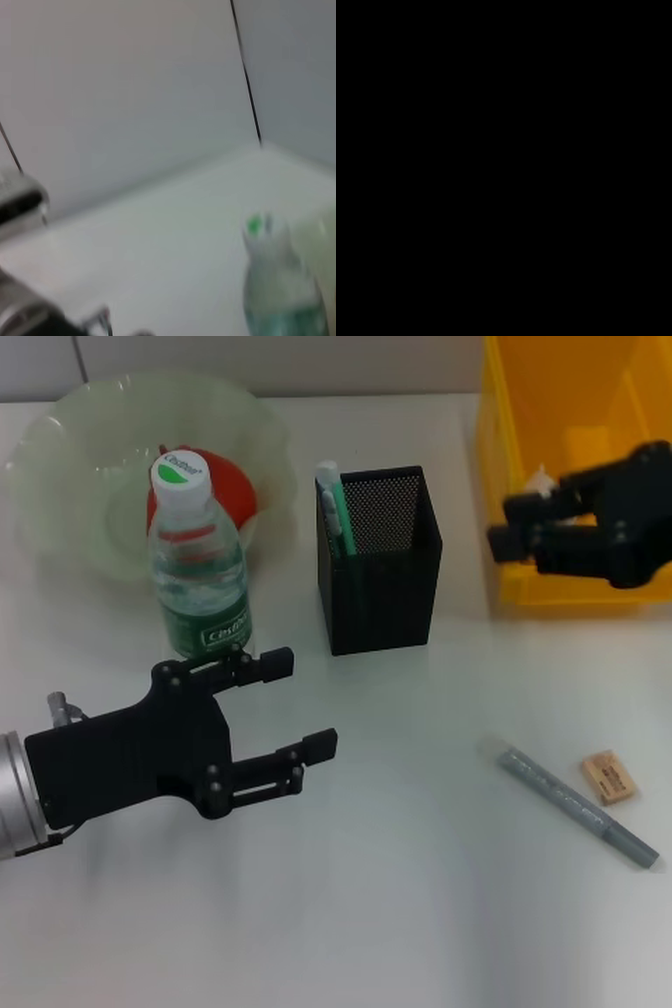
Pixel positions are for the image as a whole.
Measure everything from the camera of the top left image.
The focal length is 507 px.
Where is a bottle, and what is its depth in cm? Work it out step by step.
Location: (285, 328)
Edge pixels: (244, 313), (322, 297)
Span in pixels = sqrt((322 - 244)^2 + (313 - 297)^2) = 80 px
True span: about 5.8 cm
Depth = focal length * true span / span in pixels = 507 * 5.8 / 80 = 36.8 cm
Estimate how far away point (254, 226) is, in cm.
34.7
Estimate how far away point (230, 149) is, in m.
0.93
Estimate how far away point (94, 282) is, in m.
0.65
